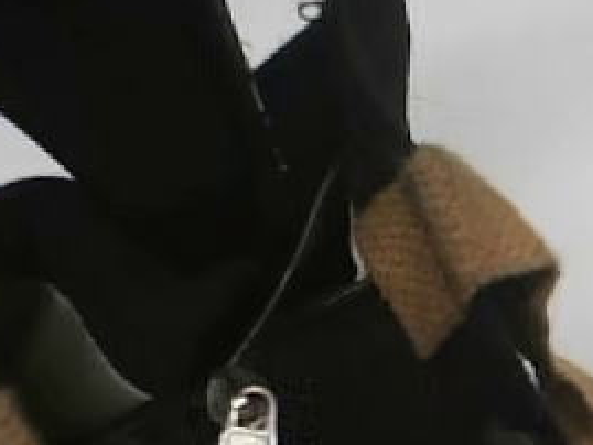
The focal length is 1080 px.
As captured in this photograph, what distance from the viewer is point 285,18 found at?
42.0 centimetres

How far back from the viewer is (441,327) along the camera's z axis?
0.169 metres

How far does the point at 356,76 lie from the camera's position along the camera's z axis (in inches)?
6.76

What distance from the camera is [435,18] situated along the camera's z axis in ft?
1.390

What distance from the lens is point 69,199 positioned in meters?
0.183

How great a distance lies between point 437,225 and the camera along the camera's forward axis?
0.547 feet

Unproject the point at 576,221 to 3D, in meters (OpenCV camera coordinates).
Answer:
(0.100, 0.000, 0.386)

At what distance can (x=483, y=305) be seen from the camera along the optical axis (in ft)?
0.525

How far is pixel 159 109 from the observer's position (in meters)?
0.163

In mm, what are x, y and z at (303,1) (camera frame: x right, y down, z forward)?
(3, -85, 424)

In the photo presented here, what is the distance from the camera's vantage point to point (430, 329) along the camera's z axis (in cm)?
17.1
